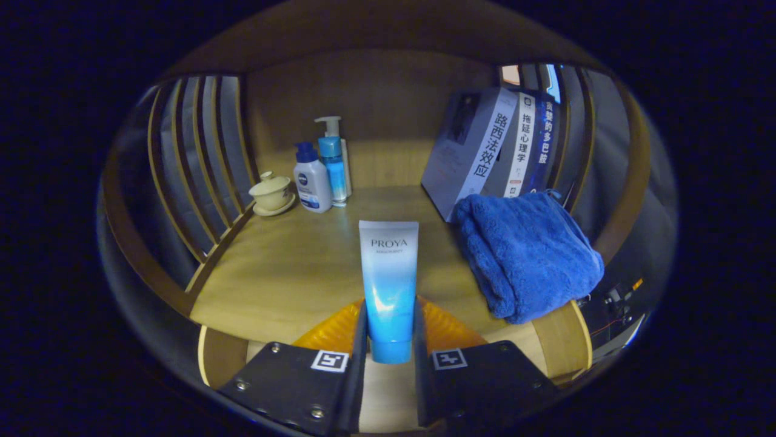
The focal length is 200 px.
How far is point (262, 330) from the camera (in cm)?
14.6
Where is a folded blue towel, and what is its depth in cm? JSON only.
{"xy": [524, 255], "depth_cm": 15.6}
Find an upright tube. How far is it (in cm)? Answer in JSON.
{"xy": [388, 285], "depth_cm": 12.1}
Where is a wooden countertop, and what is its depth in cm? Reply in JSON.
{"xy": [285, 273], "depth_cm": 21.8}
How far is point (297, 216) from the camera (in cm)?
33.1
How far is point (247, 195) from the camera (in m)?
0.322
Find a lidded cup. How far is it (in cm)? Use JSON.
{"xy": [271, 193], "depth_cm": 29.6}
